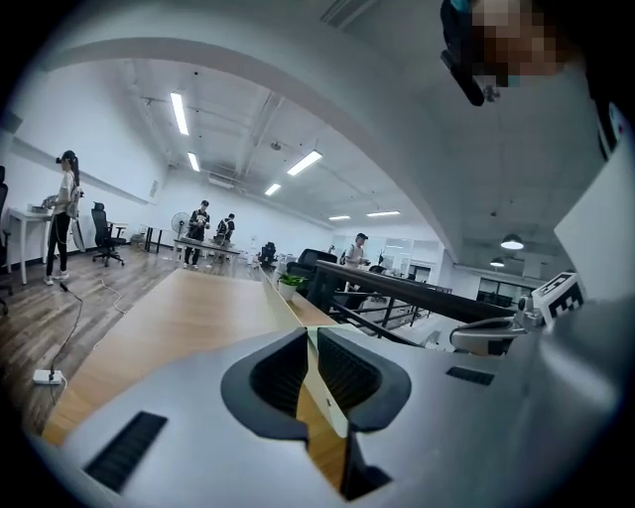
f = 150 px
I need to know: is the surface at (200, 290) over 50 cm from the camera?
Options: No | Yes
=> Yes
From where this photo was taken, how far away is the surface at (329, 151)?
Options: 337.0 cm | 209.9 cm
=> 337.0 cm
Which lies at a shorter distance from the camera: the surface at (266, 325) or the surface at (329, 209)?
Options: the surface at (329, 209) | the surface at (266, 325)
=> the surface at (266, 325)
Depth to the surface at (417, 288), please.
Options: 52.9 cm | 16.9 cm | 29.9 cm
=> 52.9 cm
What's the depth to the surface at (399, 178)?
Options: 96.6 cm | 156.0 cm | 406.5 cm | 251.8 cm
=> 156.0 cm
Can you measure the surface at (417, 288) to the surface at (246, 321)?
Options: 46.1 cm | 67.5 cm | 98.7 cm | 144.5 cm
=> 67.5 cm
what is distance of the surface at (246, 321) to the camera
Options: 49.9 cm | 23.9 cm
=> 49.9 cm
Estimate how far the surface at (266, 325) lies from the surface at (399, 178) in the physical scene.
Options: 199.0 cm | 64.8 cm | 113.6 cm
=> 199.0 cm
